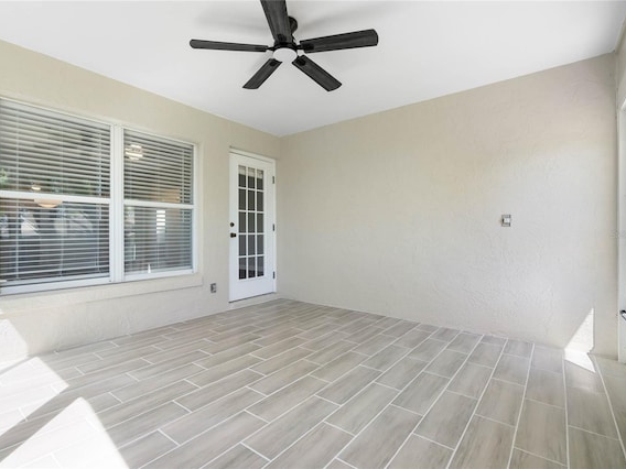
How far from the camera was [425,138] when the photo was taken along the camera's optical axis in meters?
3.81

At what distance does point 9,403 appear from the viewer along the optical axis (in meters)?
1.89

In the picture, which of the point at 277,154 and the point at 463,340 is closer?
the point at 463,340

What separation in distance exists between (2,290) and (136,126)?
2043 mm

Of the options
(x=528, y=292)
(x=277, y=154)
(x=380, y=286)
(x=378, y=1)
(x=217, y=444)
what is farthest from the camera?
(x=277, y=154)

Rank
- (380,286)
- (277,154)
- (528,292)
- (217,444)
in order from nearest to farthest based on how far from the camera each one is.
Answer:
(217,444)
(528,292)
(380,286)
(277,154)

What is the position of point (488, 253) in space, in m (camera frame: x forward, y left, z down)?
(3.42, -1.89, 0.21)

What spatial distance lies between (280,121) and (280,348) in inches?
124

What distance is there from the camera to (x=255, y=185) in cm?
496

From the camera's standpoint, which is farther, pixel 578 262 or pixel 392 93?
pixel 392 93

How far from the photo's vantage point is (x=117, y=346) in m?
2.91

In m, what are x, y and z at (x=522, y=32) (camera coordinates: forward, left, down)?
(2.57, -1.69, -1.64)

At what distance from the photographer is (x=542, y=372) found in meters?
2.55

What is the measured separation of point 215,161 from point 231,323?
2.18 meters

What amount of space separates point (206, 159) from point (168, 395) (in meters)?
2.97

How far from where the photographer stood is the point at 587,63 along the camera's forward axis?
297 cm

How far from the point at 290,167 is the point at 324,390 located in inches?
146

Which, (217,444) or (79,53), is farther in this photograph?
(79,53)

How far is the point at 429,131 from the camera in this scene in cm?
378

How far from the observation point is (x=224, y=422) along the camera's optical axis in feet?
5.80

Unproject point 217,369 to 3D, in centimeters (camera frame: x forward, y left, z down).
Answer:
(245, 78, 109)

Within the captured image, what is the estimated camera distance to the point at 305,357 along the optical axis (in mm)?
2737

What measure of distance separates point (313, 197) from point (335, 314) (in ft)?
5.94
